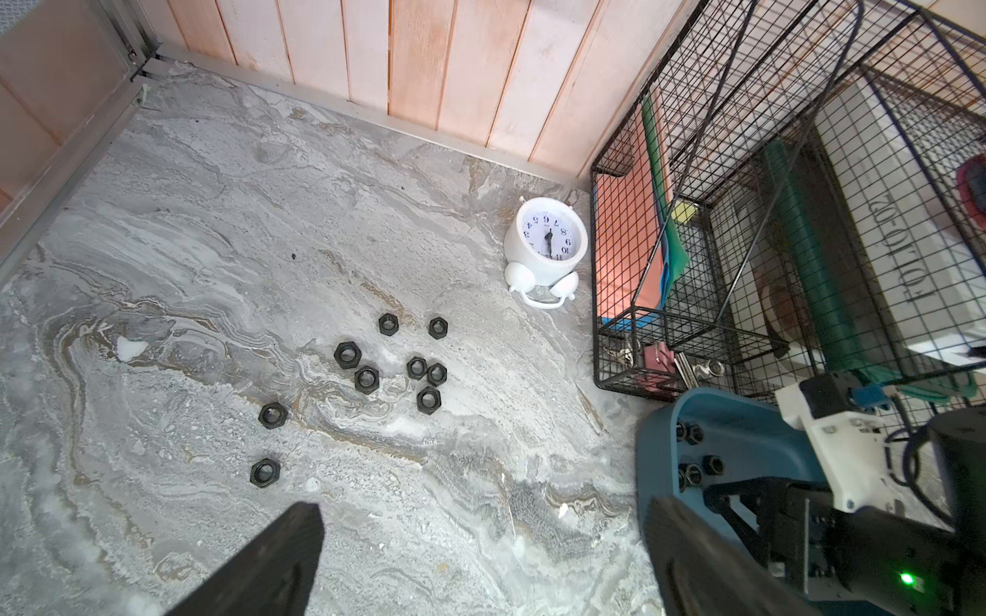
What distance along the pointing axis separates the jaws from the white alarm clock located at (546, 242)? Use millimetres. For the fingertips to be even with the white alarm clock located at (546, 242), the arm must advance 314mm.
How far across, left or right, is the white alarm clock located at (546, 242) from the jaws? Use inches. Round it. Centering the tool tip on the white alarm clock located at (546, 242) calls for a sideways translation of 3in right.
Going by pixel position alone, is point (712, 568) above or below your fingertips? In the photo, point (712, 568) is below the fingertips.
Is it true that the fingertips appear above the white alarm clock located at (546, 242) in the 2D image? No.
